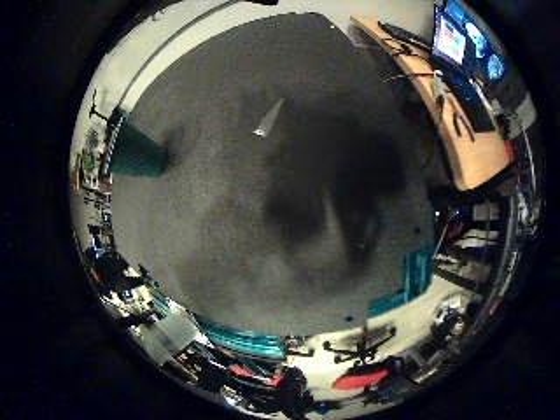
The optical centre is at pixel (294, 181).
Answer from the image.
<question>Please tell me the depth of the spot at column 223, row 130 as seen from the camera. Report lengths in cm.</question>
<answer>16.6</answer>
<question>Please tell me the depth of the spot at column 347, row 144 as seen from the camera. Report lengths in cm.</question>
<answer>15.6</answer>
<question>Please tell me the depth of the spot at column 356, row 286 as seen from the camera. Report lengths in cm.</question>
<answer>11.7</answer>
